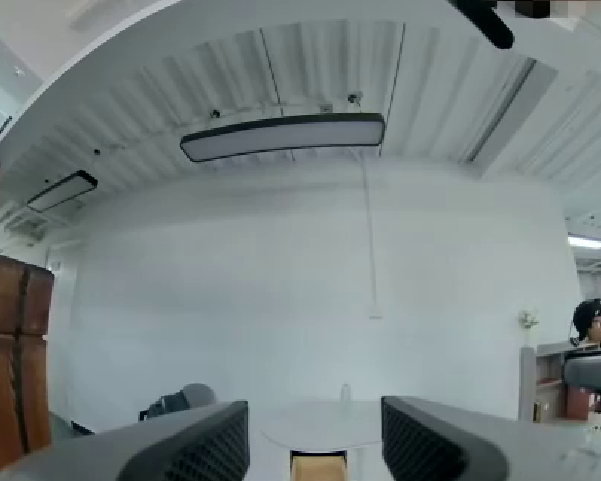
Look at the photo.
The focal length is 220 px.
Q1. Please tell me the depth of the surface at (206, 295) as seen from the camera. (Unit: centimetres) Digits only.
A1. 149.0

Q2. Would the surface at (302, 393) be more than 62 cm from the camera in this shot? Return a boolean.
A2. true

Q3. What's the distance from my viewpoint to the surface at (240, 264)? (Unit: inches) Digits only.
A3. 60.6

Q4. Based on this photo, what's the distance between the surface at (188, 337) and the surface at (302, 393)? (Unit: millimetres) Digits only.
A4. 893

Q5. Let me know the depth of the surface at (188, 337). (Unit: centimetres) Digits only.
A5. 139.2

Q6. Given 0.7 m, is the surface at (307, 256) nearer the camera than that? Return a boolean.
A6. false

